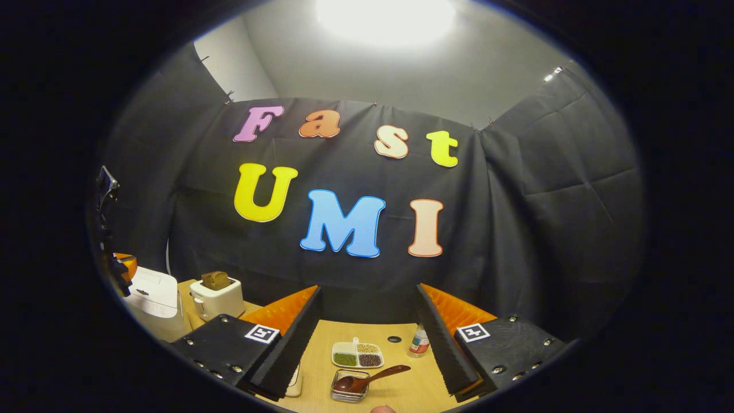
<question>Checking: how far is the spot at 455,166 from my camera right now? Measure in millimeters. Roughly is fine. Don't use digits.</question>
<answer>nine hundred fifty-nine millimetres</answer>
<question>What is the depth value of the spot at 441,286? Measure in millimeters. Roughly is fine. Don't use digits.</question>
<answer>seven hundred eighty-eight millimetres</answer>
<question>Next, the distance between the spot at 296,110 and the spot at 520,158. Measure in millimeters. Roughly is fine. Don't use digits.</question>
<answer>one thousand three hundred thirty-eight millimetres</answer>
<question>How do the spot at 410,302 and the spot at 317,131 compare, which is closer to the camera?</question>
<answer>the spot at 410,302</answer>
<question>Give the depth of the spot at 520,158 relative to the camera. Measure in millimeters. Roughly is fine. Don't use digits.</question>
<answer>six hundred fifty millimetres</answer>
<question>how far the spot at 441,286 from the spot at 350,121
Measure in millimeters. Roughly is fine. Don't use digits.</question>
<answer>one thousand one hundred thirty-five millimetres</answer>
